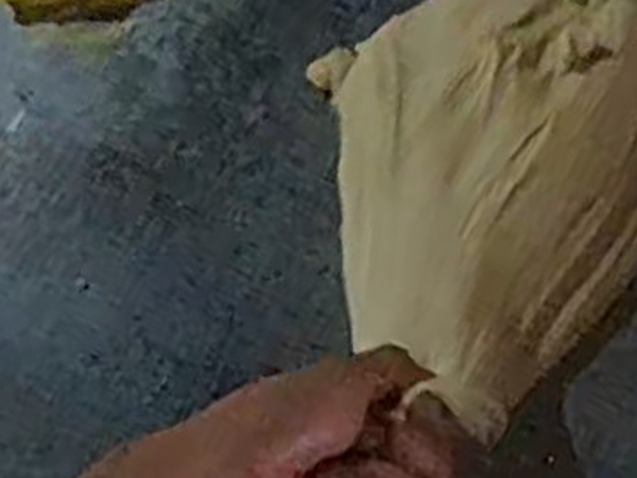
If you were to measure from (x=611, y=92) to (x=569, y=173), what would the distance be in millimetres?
49

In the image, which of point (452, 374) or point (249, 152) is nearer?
point (452, 374)

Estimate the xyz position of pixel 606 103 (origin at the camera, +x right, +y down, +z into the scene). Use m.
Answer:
(0.141, -0.067, 0.534)

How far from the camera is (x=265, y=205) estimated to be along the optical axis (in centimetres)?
54.7

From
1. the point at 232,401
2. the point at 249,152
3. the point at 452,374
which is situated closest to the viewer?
the point at 232,401

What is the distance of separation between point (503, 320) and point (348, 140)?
11.5 cm

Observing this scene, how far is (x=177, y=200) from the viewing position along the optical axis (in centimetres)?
54.0

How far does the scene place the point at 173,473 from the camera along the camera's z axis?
1.390ft

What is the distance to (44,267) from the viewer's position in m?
0.532

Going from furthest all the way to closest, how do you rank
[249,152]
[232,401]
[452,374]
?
[249,152]
[452,374]
[232,401]

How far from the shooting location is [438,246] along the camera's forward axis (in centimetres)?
51.6

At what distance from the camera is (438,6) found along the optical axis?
54.1cm

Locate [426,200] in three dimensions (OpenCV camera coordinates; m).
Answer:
(0.051, -0.019, 0.519)

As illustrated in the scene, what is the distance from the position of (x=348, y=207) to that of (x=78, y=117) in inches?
5.68

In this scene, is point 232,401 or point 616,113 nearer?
point 232,401

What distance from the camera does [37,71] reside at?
552 mm

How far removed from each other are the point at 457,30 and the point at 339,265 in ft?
0.426

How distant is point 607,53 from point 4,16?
1.014ft

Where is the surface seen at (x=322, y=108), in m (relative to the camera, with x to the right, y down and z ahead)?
(0.002, -0.068, 0.562)

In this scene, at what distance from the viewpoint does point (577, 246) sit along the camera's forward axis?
523 millimetres

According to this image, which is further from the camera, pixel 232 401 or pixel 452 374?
pixel 452 374

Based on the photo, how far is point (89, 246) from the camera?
1.752ft

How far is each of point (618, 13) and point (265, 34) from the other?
0.596 ft
